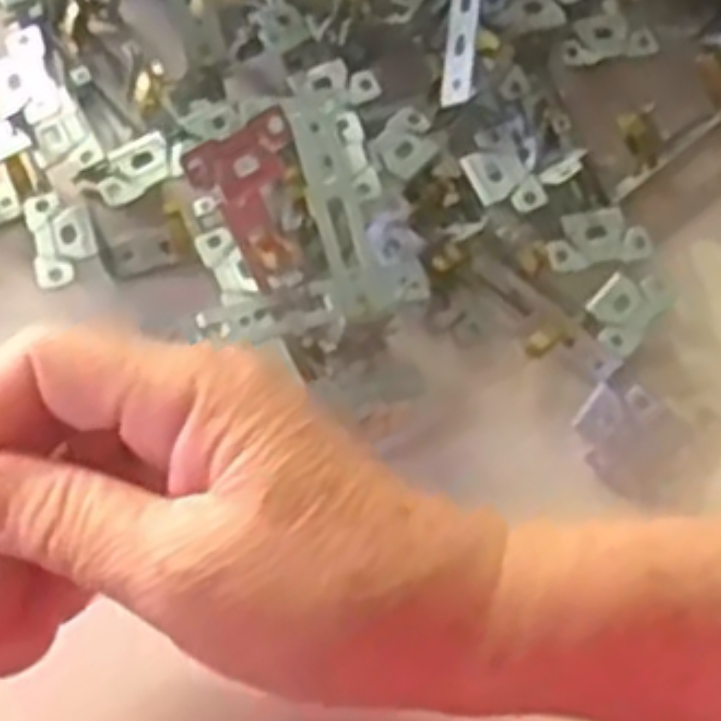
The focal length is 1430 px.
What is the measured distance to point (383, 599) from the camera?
1.030 ft

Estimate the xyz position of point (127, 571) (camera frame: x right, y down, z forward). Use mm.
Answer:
(-51, 46, 319)

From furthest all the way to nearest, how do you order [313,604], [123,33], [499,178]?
1. [123,33]
2. [499,178]
3. [313,604]

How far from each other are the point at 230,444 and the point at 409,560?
0.159 feet

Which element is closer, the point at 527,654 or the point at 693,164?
the point at 527,654

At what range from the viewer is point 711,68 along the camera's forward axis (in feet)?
1.558

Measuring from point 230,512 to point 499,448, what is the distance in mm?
136

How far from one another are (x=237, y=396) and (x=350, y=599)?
0.054 meters

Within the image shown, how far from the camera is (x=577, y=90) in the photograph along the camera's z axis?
0.484 m

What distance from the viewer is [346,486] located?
321mm

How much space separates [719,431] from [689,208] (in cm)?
8.1

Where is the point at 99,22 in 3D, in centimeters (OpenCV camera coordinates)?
(-9.0, -11.6, 49.0)

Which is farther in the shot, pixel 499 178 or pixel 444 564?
pixel 499 178

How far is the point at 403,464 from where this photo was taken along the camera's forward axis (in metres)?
0.428

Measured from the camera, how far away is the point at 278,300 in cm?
42.2

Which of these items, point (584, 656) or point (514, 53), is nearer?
point (584, 656)

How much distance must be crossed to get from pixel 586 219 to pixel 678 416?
0.219ft

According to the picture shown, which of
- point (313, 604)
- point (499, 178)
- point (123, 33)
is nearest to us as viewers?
point (313, 604)

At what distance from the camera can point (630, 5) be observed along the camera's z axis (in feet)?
1.657

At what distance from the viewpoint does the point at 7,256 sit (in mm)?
452

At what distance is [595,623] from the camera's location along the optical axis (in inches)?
12.56

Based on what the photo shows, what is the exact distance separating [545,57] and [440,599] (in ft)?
0.749

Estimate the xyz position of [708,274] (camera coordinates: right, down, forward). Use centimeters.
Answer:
(11.3, -2.8, 45.9)
